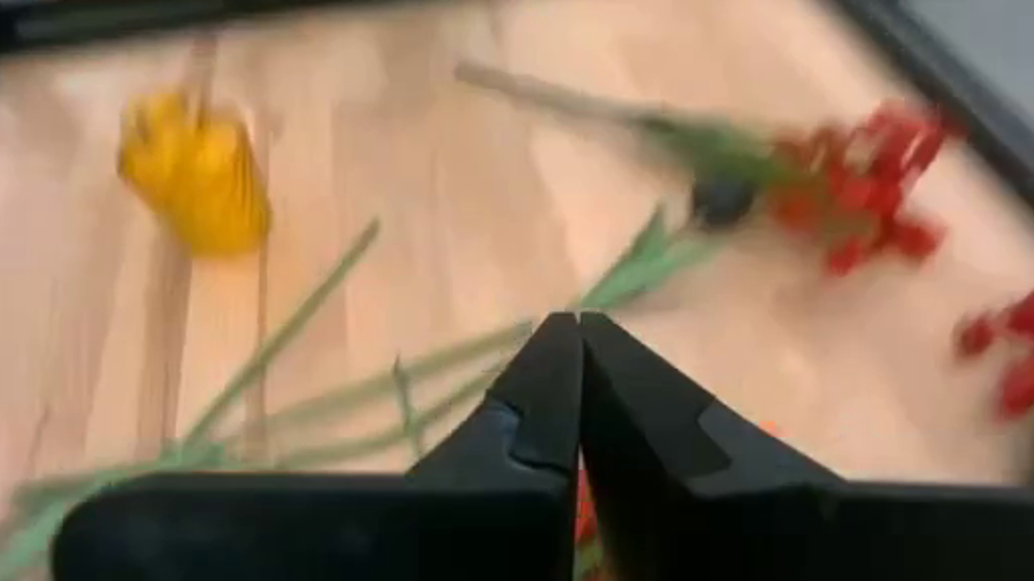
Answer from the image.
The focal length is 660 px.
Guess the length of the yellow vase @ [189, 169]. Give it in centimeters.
10.0 centimeters.
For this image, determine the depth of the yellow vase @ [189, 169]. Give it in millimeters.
361 millimeters.
